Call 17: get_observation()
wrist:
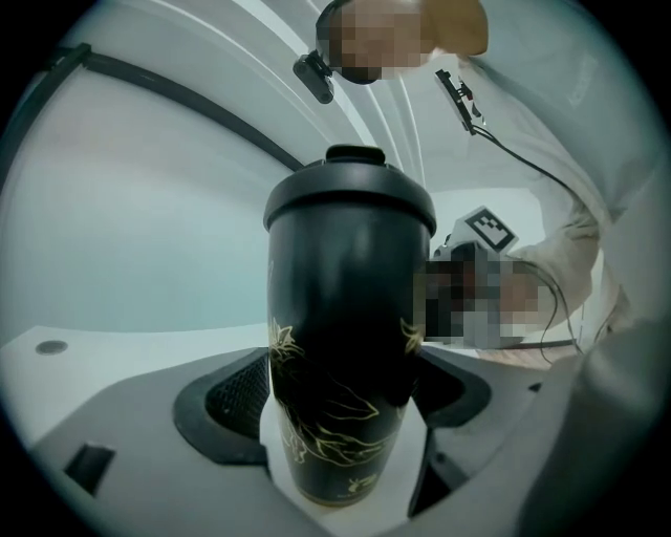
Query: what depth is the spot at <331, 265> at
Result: 7.9 cm.
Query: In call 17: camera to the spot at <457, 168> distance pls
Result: 117.4 cm.
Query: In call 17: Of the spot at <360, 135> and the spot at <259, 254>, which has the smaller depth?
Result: The spot at <259, 254>.
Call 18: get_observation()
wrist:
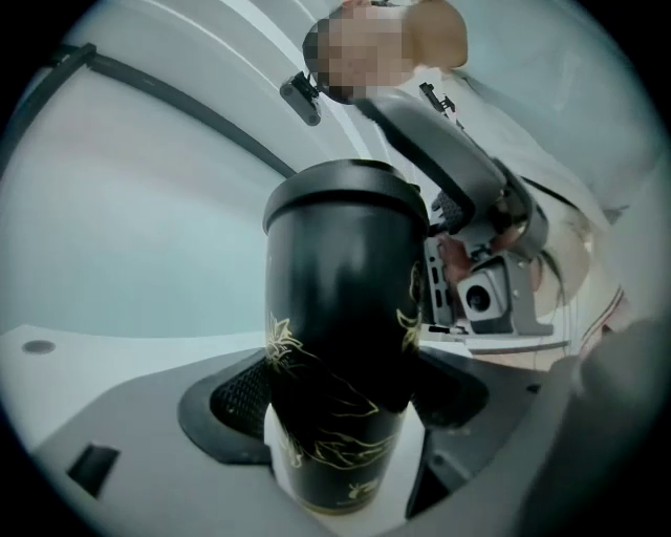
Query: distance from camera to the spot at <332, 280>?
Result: 7.4 cm.
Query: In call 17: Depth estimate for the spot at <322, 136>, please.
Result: 80.7 cm.
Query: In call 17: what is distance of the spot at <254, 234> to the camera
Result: 80.4 cm.
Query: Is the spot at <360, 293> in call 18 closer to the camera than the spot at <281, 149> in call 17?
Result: Yes.
